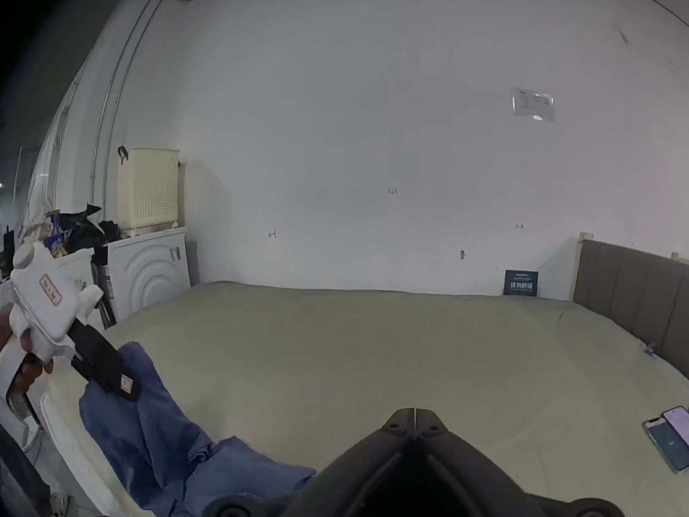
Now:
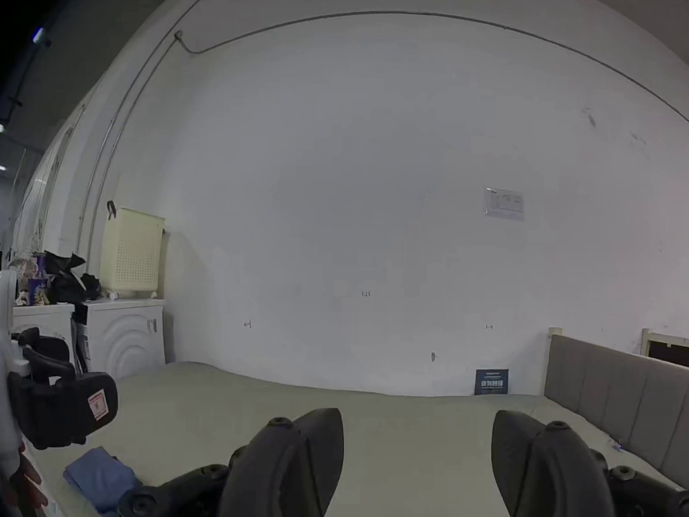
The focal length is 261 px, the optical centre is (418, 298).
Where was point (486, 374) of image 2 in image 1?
[515, 275]
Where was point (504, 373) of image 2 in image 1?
[534, 275]
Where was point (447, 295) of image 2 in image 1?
[476, 191]
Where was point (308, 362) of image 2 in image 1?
[334, 265]
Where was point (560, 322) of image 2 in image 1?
[591, 228]
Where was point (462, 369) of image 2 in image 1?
[491, 269]
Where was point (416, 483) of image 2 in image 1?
[448, 367]
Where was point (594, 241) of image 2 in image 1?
[626, 153]
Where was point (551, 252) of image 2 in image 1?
[582, 157]
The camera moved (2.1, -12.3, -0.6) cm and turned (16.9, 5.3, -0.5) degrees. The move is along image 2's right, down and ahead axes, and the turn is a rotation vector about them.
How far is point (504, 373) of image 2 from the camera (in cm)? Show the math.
In image 1: (534, 275)
Lens distortion: too large to triangulate
Depth by eye ≈ 124.8 cm
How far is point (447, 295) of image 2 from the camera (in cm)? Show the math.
In image 1: (476, 191)
Lens distortion: too large to triangulate
Depth by eye ≈ 123.6 cm
